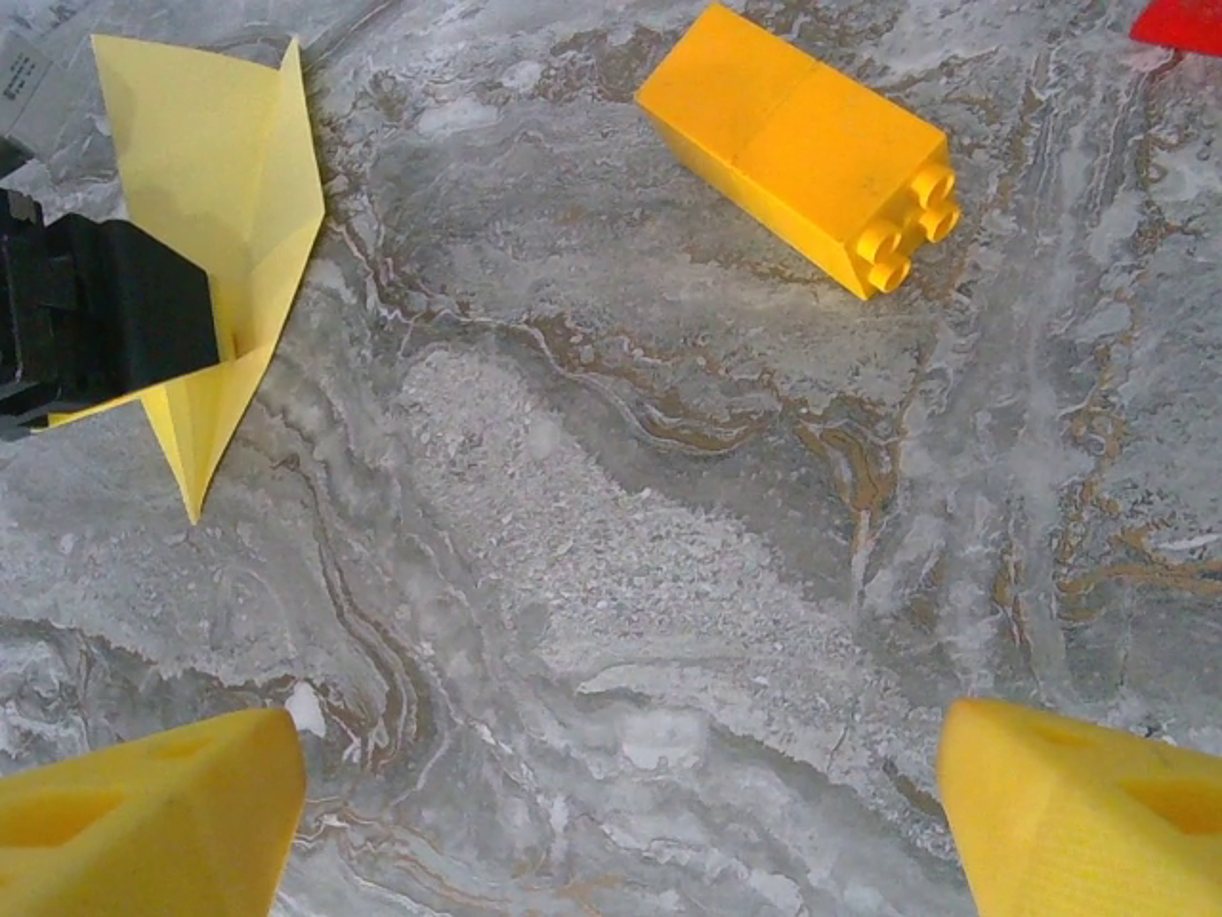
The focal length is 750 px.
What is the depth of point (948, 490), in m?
0.172
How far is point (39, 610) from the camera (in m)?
0.342
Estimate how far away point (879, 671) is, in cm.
17.1
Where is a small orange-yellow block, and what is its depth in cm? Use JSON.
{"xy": [800, 142], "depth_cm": 17.2}
